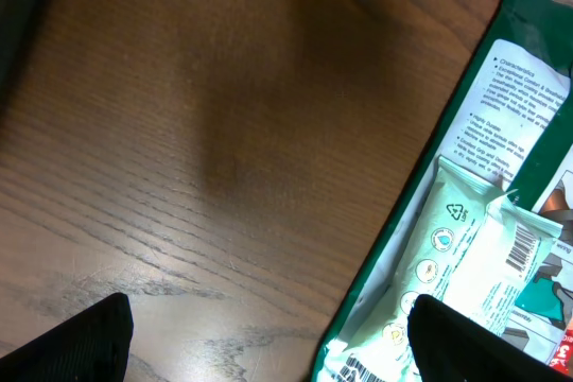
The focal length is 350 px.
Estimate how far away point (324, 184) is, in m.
0.20
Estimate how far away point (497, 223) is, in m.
0.19
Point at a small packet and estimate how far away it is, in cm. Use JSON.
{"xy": [481, 242], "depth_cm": 18.6}
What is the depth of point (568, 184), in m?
0.20
